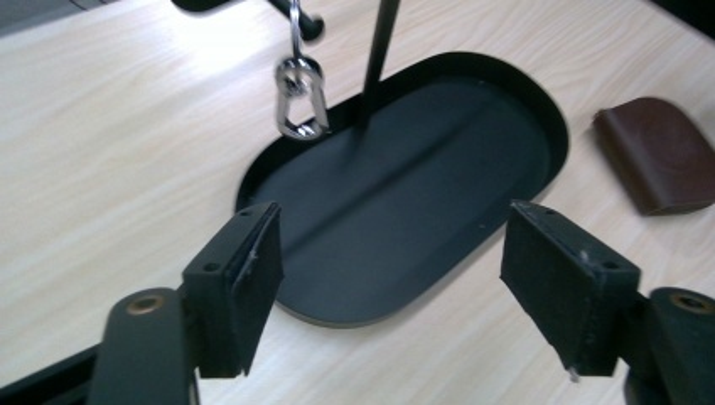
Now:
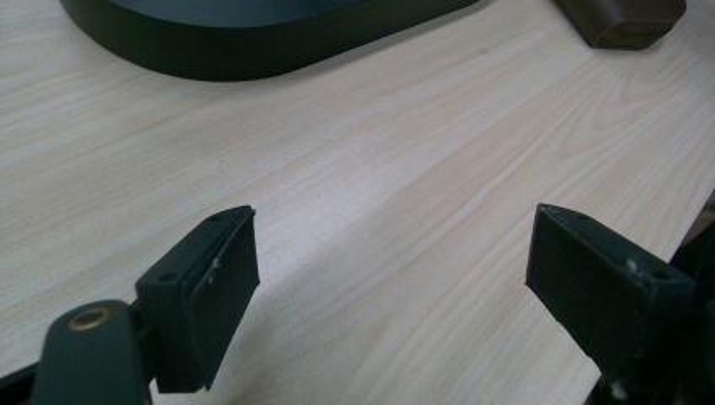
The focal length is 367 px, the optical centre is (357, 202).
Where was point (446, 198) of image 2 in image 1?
out of view
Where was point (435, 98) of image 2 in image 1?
[513, 308]
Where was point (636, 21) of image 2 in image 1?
[682, 204]
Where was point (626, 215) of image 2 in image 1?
out of view
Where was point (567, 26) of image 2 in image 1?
[620, 198]
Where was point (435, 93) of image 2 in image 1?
[513, 302]
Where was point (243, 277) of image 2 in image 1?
on the gripper
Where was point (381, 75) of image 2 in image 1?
[471, 291]
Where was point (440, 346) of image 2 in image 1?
out of view
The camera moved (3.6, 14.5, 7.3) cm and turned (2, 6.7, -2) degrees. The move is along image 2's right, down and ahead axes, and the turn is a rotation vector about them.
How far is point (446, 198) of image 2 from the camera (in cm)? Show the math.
Match in image 1: out of view, so can't triangulate
Depth ≈ 16.8 cm
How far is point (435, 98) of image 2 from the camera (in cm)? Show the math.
Match in image 1: (513, 308)
Lens distortion: small
Corrected for the turn = (513, 308) rotated by (-2, -6.7, 2) degrees = (462, 322)
Shift in y = 322 − 98 = 224 px
Pixels from centre = 322 − 202 = 120 px
Depth = (focal length × move down − pixels from centre × move ahead) ÷ shift = (367 × 14.5 − 120 × 7.3) ÷ 224 = (5321.5 − 876) ÷ 224 = 4445.5 ÷ 224 = 19.8 cm
